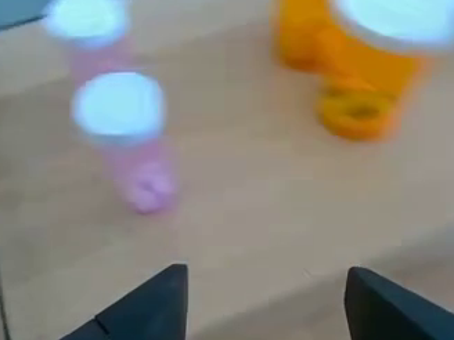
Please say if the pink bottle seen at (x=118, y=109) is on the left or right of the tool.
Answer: left
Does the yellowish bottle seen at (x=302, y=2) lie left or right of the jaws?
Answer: right
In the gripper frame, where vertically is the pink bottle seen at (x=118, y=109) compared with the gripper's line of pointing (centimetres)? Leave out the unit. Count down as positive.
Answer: -3.6
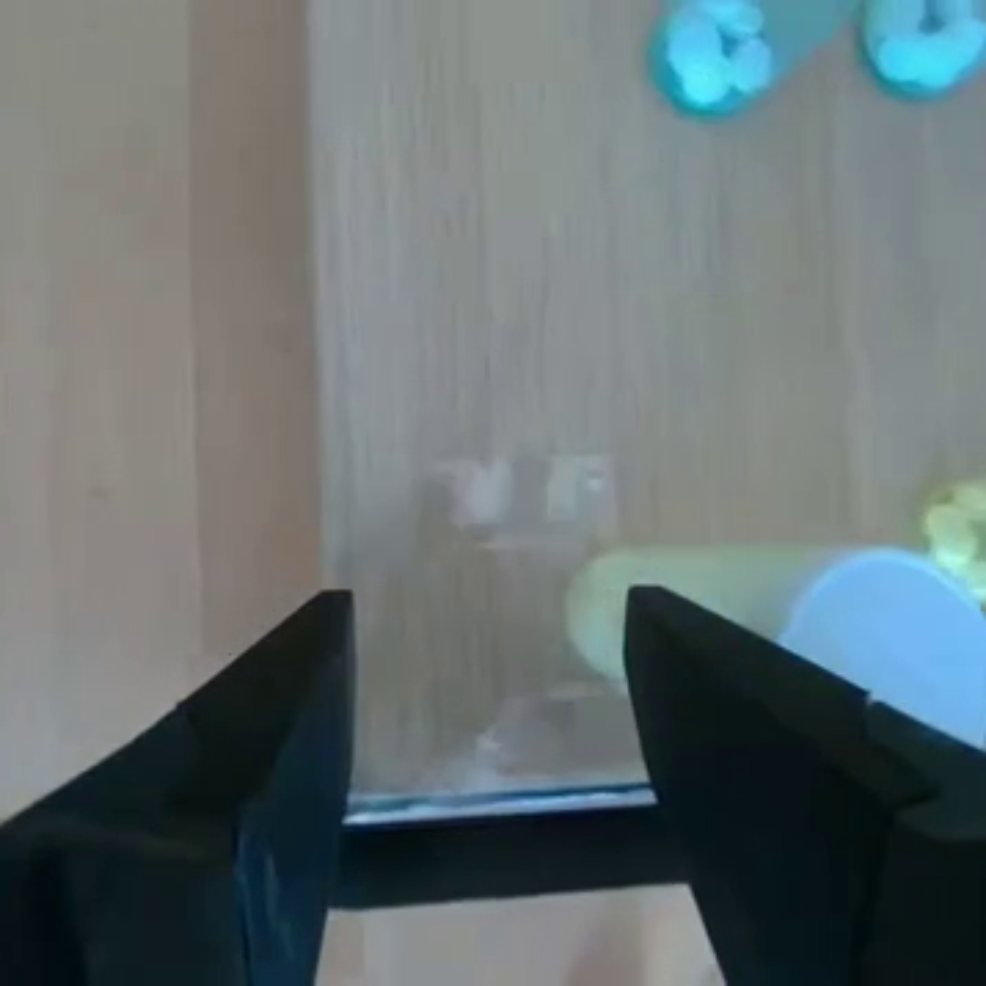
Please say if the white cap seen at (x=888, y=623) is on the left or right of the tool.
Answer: right
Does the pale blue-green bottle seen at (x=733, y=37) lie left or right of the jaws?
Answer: right
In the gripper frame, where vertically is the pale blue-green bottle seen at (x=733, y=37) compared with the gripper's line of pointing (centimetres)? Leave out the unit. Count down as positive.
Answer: -7.4
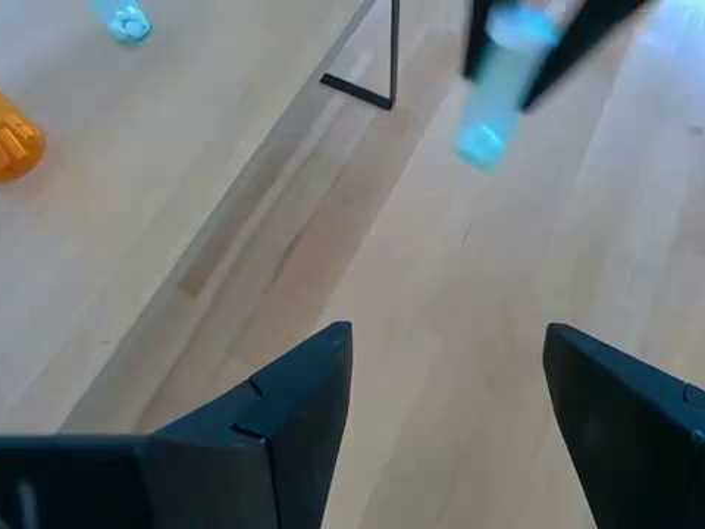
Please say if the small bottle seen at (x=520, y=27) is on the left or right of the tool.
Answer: right
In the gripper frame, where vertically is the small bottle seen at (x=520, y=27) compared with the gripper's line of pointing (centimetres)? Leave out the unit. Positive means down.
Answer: -7.9
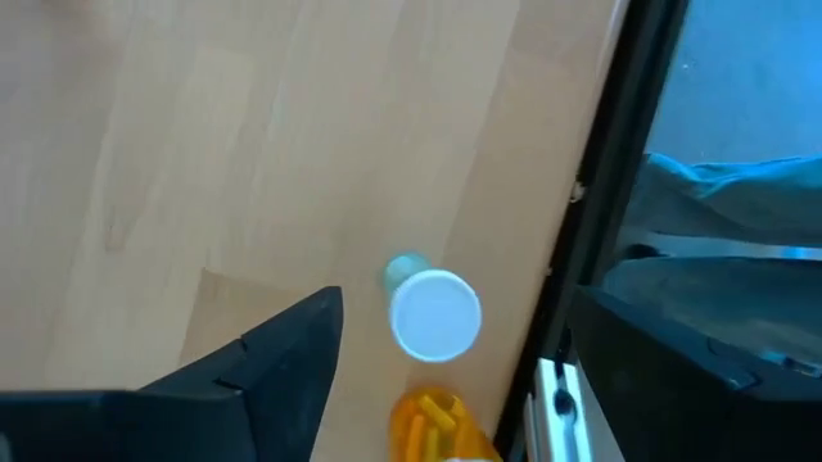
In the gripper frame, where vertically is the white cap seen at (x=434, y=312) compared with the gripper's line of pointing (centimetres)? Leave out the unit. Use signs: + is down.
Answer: +0.6
